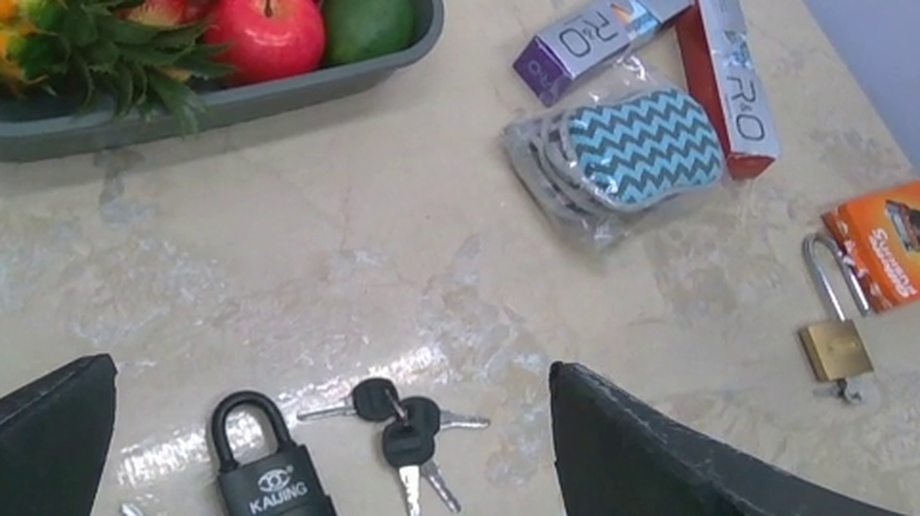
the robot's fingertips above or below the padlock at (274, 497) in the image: Above.
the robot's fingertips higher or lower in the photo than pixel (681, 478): Higher.
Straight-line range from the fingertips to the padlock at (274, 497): 26.8 cm.
